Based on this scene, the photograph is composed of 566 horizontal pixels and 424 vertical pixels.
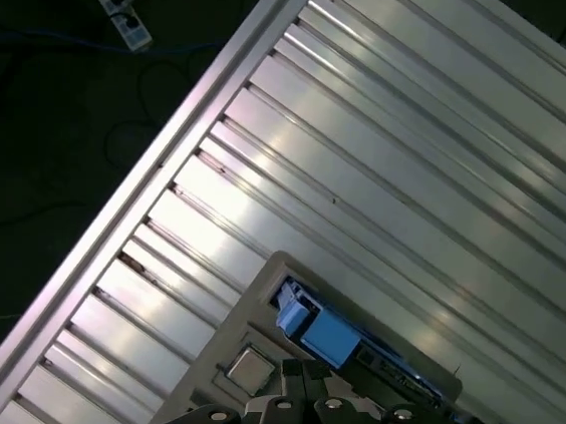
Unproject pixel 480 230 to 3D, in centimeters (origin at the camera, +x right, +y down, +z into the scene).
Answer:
(18.9, 1.7, 38.2)

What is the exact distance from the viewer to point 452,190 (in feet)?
1.258

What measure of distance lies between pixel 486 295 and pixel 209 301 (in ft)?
0.861

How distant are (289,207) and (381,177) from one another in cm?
9.3

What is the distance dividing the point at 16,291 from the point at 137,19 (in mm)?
902

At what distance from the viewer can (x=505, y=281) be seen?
1.243ft

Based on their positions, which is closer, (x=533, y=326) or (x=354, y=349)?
(x=354, y=349)

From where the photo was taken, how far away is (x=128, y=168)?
1.205 metres

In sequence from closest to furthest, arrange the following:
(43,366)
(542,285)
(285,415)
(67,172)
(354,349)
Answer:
1. (285,415)
2. (354,349)
3. (43,366)
4. (542,285)
5. (67,172)

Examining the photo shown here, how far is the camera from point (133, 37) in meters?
1.211

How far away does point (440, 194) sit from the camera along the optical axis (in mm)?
383

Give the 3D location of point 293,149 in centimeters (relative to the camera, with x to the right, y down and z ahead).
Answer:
(1.0, -5.9, 38.1)

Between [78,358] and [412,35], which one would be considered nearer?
[78,358]

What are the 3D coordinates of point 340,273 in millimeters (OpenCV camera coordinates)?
(54, 57, 372)

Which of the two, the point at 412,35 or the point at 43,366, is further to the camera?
the point at 412,35

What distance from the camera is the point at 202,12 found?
1.245 m

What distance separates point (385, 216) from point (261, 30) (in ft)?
0.703

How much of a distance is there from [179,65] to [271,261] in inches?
41.10

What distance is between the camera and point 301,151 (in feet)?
1.250

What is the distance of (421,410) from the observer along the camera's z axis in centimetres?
11.6

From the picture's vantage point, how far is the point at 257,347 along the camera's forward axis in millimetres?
348

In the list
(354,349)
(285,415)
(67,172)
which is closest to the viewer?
(285,415)

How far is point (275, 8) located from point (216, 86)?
0.313 feet
